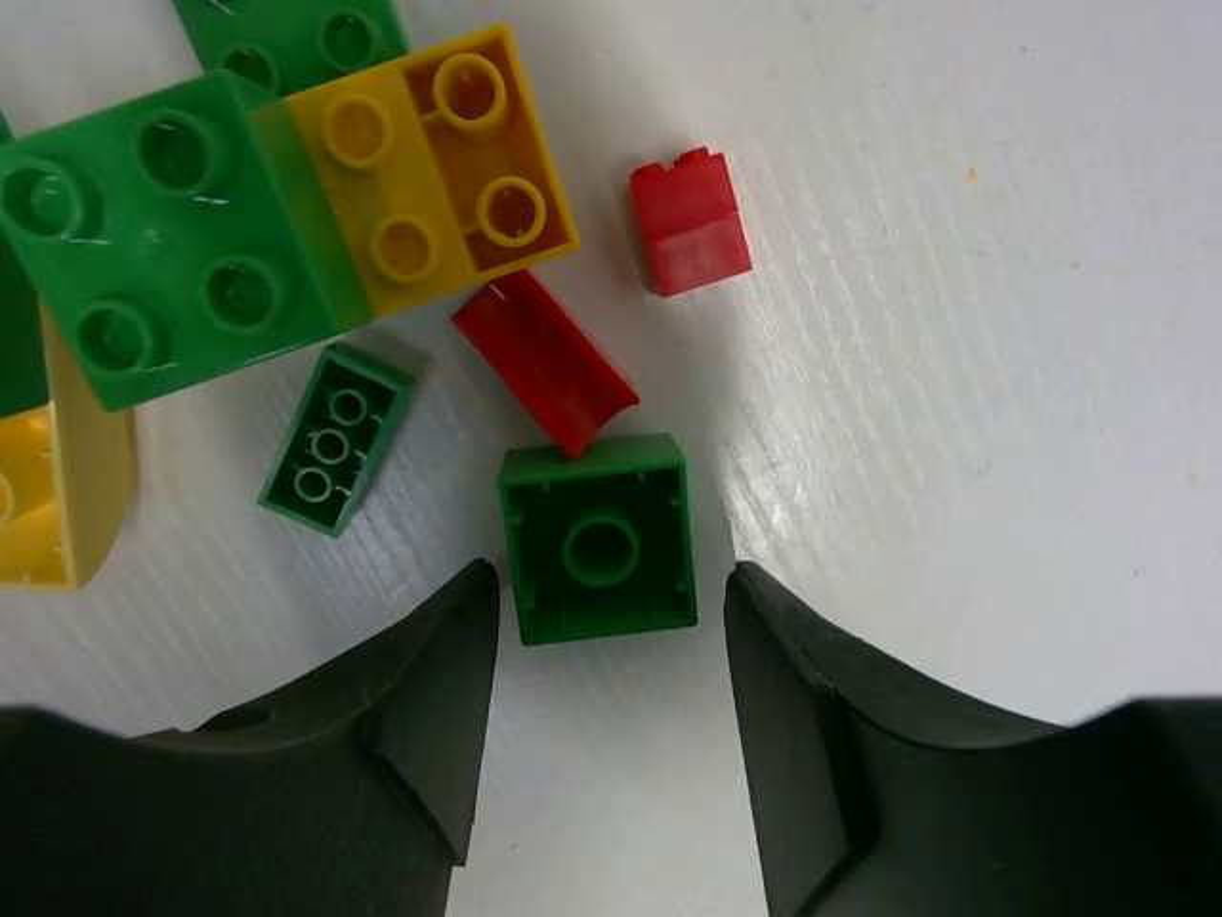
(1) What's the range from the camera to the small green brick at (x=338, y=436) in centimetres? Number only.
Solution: 13.7
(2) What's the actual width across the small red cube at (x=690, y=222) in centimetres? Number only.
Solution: 1.7
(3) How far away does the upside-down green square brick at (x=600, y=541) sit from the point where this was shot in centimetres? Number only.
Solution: 13.9
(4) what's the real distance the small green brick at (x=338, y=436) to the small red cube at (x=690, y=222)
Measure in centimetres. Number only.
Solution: 7.3
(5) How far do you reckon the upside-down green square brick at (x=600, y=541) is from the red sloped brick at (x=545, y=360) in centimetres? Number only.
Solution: 3.5
